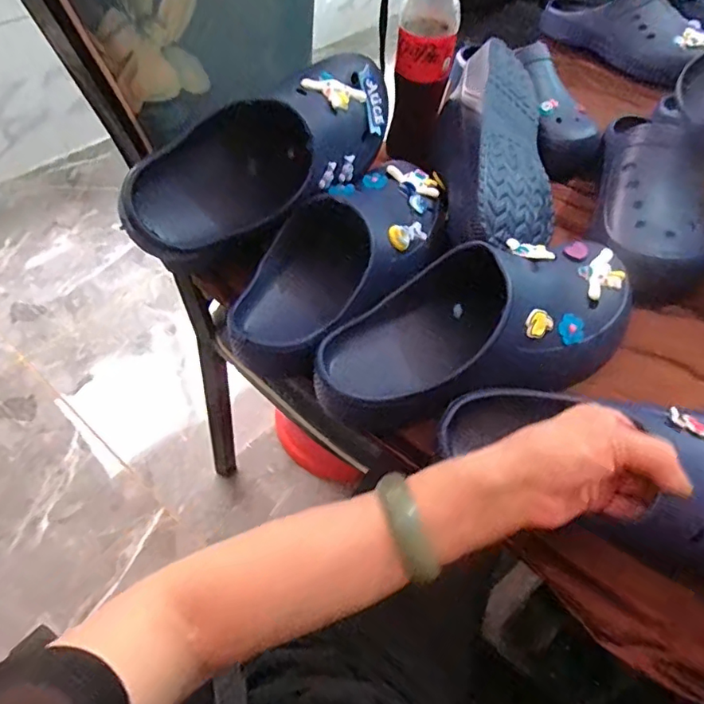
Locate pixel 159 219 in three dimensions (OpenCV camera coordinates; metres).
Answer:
(-0.170, -0.117, 0.475)

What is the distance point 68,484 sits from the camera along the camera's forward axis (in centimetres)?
102.7

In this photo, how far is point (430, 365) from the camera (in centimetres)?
49.2

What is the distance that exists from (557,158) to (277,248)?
40.4cm

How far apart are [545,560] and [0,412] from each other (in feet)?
3.702

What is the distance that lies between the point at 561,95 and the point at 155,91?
47.6 centimetres

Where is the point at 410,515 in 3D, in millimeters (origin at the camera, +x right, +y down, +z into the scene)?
(35, 97, 319)

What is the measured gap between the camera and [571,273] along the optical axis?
48.0cm

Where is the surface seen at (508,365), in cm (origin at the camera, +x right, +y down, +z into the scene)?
(11.9, 1.1, 41.0)

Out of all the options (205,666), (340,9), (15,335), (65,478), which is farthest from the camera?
(340,9)

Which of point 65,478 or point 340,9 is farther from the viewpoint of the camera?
point 340,9

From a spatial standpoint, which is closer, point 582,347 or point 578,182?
point 582,347

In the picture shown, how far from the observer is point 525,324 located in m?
0.421

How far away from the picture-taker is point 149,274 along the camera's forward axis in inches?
53.61

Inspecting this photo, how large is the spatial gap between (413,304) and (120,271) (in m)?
1.150

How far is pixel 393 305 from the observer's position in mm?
473

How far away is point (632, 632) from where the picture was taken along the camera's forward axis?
1.221 ft

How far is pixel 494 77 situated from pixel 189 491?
0.844 meters

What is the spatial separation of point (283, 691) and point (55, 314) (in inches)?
47.41

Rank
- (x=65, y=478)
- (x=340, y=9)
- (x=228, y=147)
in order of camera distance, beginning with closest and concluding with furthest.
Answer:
(x=228, y=147)
(x=65, y=478)
(x=340, y=9)

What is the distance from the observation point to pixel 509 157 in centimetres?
55.2

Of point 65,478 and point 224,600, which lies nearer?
point 224,600

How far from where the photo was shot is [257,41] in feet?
2.059
